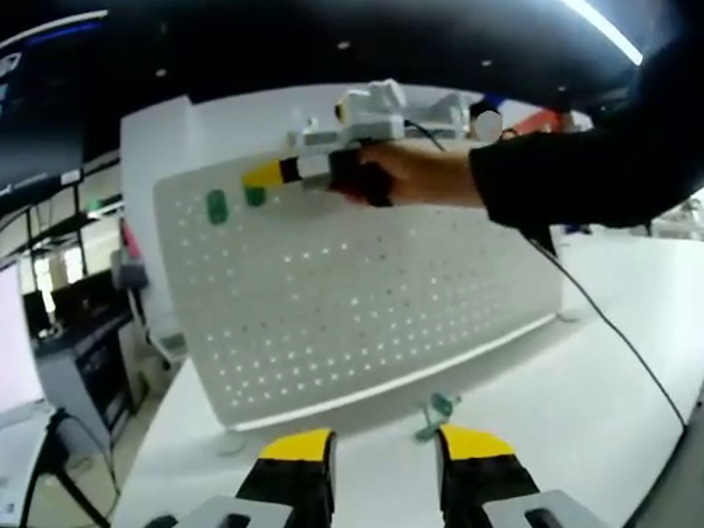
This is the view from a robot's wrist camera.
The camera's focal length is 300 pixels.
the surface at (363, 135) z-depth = 30 cm
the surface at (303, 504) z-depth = 6 cm
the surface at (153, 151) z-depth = 219 cm
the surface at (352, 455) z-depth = 30 cm
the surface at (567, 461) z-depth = 19 cm
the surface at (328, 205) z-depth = 39 cm
